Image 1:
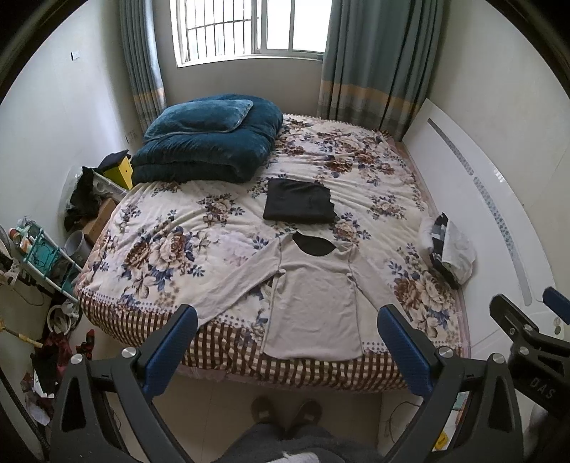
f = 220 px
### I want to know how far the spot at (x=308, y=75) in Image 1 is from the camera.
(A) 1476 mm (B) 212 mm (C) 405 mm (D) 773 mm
(A)

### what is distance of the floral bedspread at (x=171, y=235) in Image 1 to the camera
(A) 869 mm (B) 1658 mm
(A)

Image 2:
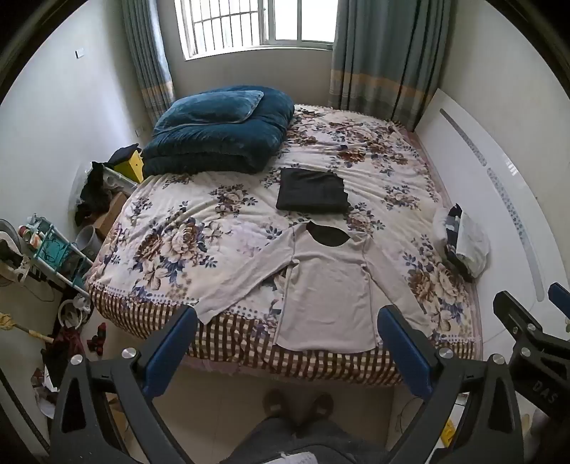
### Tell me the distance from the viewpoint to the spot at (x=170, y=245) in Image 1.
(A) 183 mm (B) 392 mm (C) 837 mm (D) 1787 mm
(C)

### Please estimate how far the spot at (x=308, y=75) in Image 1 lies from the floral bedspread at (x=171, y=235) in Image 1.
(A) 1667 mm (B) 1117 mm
(A)

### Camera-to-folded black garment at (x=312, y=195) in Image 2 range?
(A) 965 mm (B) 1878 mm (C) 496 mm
(A)

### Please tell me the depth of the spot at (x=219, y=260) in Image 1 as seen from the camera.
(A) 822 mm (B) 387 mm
(A)

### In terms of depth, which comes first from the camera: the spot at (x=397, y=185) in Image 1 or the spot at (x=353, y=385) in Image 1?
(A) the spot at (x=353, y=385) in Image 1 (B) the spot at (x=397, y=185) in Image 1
(A)

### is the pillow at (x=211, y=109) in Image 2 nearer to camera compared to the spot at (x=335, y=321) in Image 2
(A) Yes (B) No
(B)

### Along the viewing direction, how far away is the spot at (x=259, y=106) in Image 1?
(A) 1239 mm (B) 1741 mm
(A)

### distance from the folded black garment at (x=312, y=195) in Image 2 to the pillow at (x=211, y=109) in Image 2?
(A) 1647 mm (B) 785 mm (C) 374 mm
(B)

